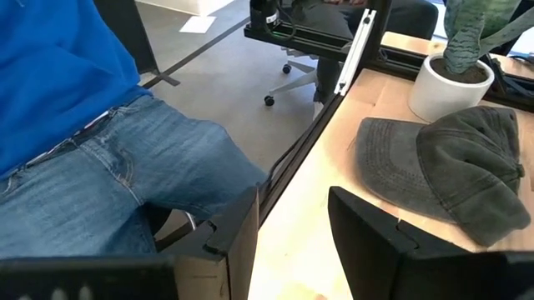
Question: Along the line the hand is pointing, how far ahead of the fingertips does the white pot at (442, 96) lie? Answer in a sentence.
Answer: Measured along the approach axis, the fingertips are short of the white pot at (442, 96) by 0.297 metres.

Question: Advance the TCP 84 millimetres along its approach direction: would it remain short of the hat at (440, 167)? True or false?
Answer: true

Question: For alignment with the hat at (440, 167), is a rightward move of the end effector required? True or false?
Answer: true

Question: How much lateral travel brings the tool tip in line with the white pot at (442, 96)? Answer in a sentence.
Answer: Seen from the wrist camera, the white pot at (442, 96) is offset from the fingertips by 0.237 metres right.

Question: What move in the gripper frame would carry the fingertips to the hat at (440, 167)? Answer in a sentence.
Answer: In gripper coordinates, the offset from the fingertips to the hat at (440, 167) is 0.183 metres right, 0.071 metres down and 0.187 metres forward.

